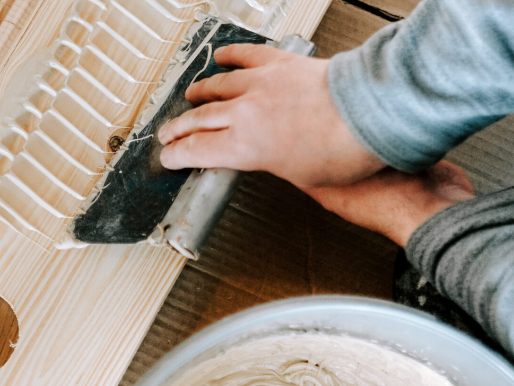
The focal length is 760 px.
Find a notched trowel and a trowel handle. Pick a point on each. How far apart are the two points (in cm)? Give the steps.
Notched trowel: at (142, 169), depth ≈ 58.2 cm
Trowel handle: at (209, 190), depth ≈ 58.8 cm
Offset across the image ≈ 5.4 cm
Depth offset = 58.8 - 58.2 = 0.6 cm
Total distance = sqrt(offset across the image^2 + depth offset^2) = sqrt(5.4^2 + 0.6^2) = 5.4 cm
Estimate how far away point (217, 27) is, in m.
0.59
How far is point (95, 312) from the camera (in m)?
0.60
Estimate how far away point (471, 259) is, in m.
0.51
